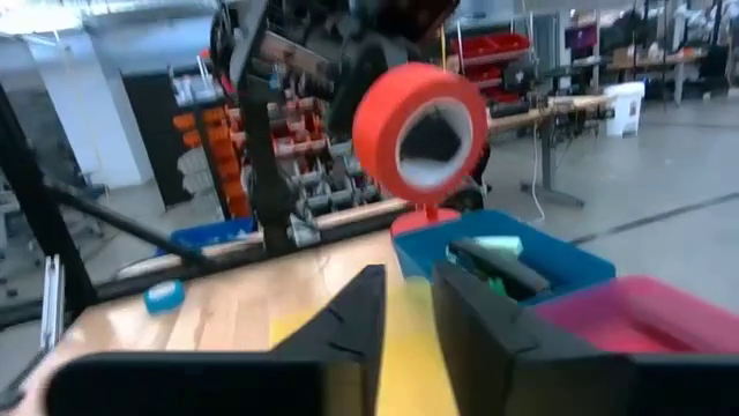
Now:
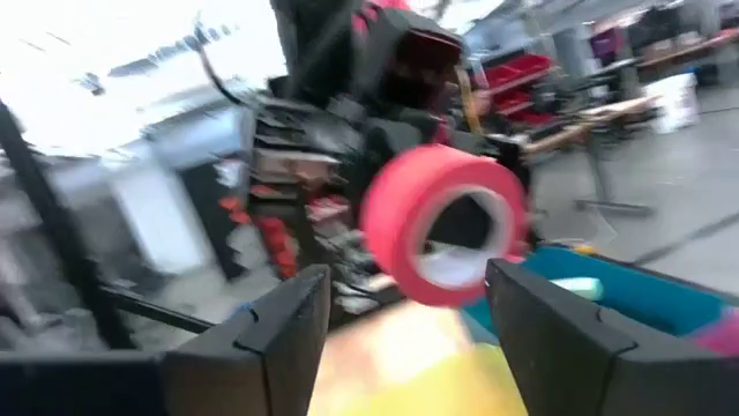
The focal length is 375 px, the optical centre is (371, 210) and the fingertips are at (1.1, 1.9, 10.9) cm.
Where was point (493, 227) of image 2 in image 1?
[458, 145]
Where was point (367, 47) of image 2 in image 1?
out of view
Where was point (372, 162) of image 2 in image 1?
[365, 73]
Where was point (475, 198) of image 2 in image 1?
[448, 116]
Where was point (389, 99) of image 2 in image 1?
[383, 27]
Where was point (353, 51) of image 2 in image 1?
out of view
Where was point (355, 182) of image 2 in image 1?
[345, 89]
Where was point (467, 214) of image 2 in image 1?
[437, 131]
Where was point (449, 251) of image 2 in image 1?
[421, 160]
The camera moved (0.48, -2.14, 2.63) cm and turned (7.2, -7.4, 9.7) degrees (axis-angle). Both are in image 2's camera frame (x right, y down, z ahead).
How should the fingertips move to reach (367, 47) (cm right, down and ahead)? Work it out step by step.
Match in image 1: out of view, so can't triangulate
Depth by eye ≈ 23.0 cm
Right of the camera = (x − centre x) × depth ÷ focal length = (367 − 371) × 23.0 ÷ 375 = -0.2 cm
Down from the camera = (y − centre y) × depth ÷ focal length = (47 − 210) × 23.0 ÷ 375 = -10.0 cm
Offset = (right, down, depth) − fingertips = (-0.2, -10.0, 23.0) − (1.1, 1.9, 10.9) = (-1.3, -11.9, 12.1) cm
Between the fingers? no
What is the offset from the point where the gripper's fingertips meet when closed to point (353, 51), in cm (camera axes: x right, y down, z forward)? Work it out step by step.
Match in image 1: out of view, so can't triangulate
Depth by eye ≈ 25.4 cm
Right of the camera = (x − centre x) × depth ÷ focal length = (353 − 371) × 25.4 ÷ 375 = -1.2 cm
Down from the camera = (y − centre y) × depth ÷ focal length = (51 − 210) × 25.4 ÷ 375 = -10.8 cm
Offset = (right, down, depth) − fingertips = (-1.2, -10.8, 25.4) − (1.1, 1.9, 10.9) = (-2.3, -12.7, 14.5) cm
Between the fingers? no
